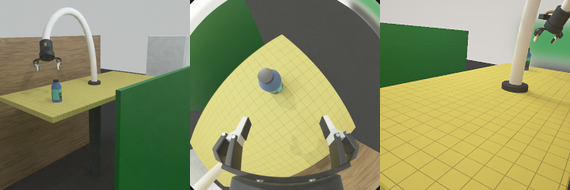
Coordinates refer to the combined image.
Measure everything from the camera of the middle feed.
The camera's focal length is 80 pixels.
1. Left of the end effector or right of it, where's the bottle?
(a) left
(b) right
(a) left
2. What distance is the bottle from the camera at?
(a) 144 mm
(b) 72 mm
(a) 144 mm
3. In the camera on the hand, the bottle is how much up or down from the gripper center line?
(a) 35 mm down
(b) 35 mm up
(b) 35 mm up
